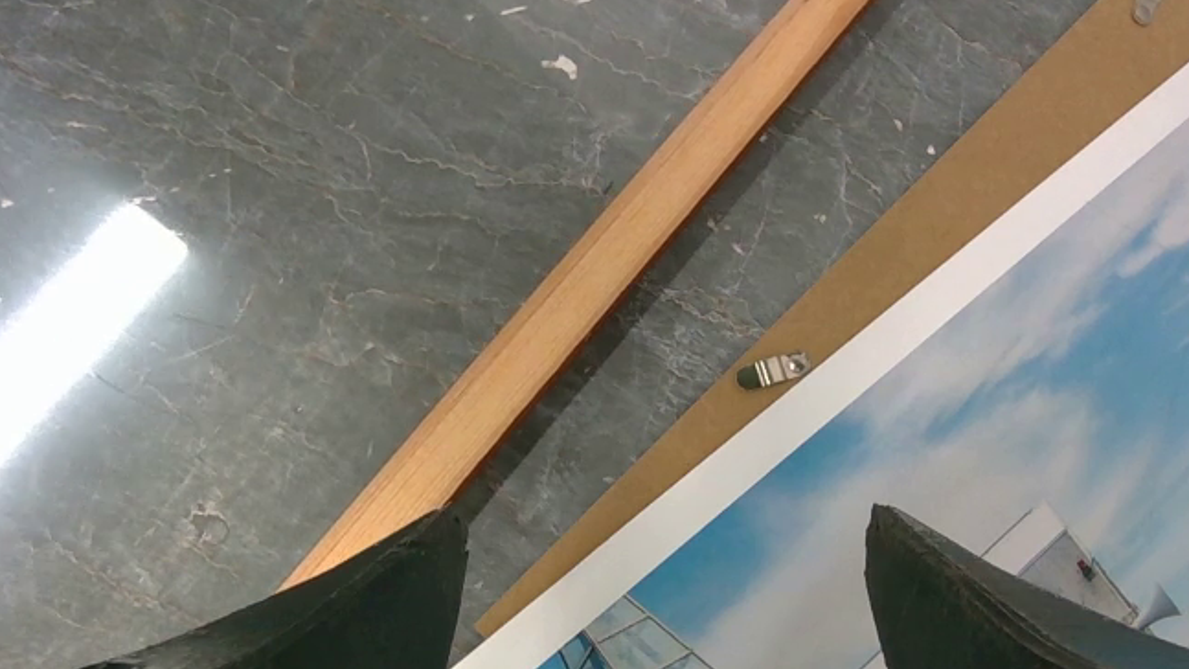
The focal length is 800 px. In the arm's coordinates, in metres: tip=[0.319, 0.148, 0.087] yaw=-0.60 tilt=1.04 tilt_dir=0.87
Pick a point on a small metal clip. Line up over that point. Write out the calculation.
Small metal clip: pixel (778, 370)
Where the gripper would land: (621, 532)
Offset right in the picture ≈ 0.046 m
Offset up in the picture ≈ 0.047 m
Picture right, in the arm's axes = (cos(yaw), sin(yaw)) = (cos(-0.60), sin(-0.60)) = (0.825, -0.565)
Picture up, in the arm's axes = (-sin(yaw), cos(yaw)) = (0.565, 0.825)
Move = offset right × picture right + offset up × picture up = 0.046 × (0.825, -0.565) + 0.047 × (0.565, 0.825) = (0.065, 0.013) m
Target = tip + move = (0.319, 0.148) + (0.065, 0.013) = (0.384, 0.161) m
Distance to move = √(0.065² + 0.013²) = 0.066 m
Lined up before moving (within 0.02 m)? 0.066 ≥ 0.02, so no
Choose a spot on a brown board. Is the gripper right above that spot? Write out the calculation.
Brown board: pixel (1112, 57)
Where the gripper would land: (621, 532)
Offset right in the picture ≈ 0.164 m
Offset up in the picture ≈ 0.158 m
Picture right, in the arm's axes = (cos(yaw), sin(yaw)) = (cos(-0.60), sin(-0.60)) = (0.825, -0.565)
Picture up, in the arm's axes = (-sin(yaw), cos(yaw)) = (0.565, 0.825)
Move = offset right × picture right + offset up × picture up = 0.164 × (0.825, -0.565) + 0.158 × (0.565, 0.825) = (0.225, 0.038) m
Target = tip + move = (0.319, 0.148) + (0.225, 0.038) = (0.544, 0.186) m
Distance to move = √(0.225² + 0.038²) = 0.228 m
Lined up (within 0.02 m)? 0.228 ≥ 0.02, so no
